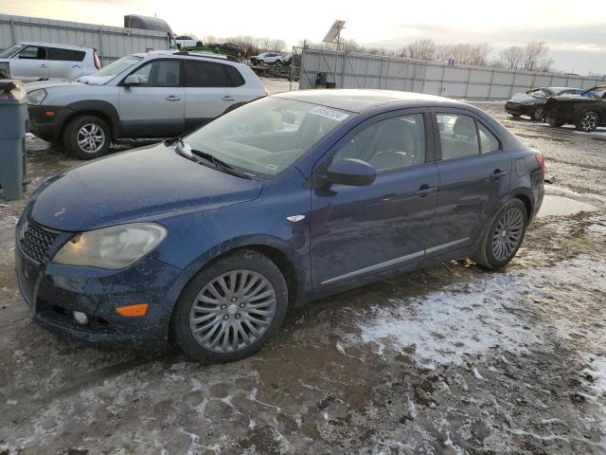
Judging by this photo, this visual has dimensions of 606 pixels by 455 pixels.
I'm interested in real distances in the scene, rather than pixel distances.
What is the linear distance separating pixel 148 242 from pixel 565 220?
5879 millimetres

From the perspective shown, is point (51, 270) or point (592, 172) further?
point (592, 172)

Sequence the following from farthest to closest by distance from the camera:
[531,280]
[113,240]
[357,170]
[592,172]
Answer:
1. [592,172]
2. [531,280]
3. [357,170]
4. [113,240]

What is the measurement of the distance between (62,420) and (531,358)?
286 centimetres

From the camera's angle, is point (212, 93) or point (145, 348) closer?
point (145, 348)

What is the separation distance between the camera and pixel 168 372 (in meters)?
2.85

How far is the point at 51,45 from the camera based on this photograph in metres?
13.7

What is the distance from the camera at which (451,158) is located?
3.88 metres

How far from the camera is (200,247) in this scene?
262 centimetres

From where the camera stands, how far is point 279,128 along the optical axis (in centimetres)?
376

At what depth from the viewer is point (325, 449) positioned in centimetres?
238

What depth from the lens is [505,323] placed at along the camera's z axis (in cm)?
370

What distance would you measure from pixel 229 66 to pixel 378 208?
6275mm

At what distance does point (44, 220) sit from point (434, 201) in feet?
8.65

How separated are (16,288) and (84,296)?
155 centimetres

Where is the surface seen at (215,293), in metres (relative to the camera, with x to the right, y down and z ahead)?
(-0.50, 0.38, 2.79)

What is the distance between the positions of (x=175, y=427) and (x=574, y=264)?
4.30 metres

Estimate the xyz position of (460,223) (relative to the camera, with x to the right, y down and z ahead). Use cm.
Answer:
(129, -3, 400)

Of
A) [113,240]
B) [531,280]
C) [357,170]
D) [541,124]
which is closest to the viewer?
[113,240]

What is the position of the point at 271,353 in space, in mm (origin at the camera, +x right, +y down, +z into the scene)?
(-203, 802, 3115)

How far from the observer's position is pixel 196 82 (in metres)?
8.37

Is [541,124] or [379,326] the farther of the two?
[541,124]

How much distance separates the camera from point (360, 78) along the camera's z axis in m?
24.5
